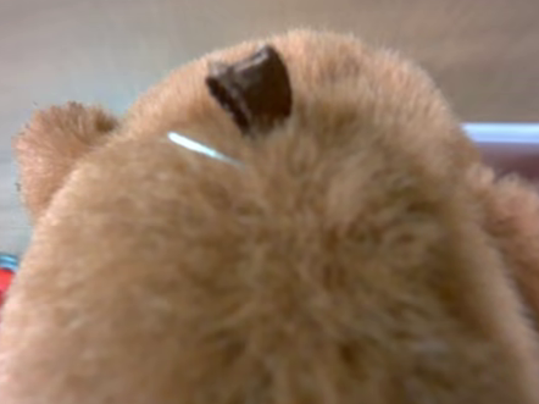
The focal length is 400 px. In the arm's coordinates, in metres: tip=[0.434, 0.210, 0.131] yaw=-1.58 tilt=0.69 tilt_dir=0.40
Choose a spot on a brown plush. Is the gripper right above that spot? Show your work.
Brown plush: pixel (331, 284)
Spot straight below the gripper: (240, 354)
Offset right in the image: about 0.026 m
Offset up in the image: about 0.016 m
Image right, in the arm's axes = (cos(yaw), sin(yaw)) = (cos(-1.58), sin(-1.58)) = (-0.009, -1.000)
Image up, in the arm's axes = (-sin(yaw), cos(yaw)) = (1.000, -0.009)
Move = offset right * image right + offset up * image up = 0.026 * (-0.009, -1.000) + 0.016 * (1.000, -0.009) = (0.016, -0.026) m
Target = tip + move = (0.434, 0.210) + (0.016, -0.026) = (0.450, 0.184) m
Distance to move = sqrt(0.016^2 + (-0.026)^2) = 0.031 m
Lined up (within 0.02 m)? 0.031 >= 0.02, so no
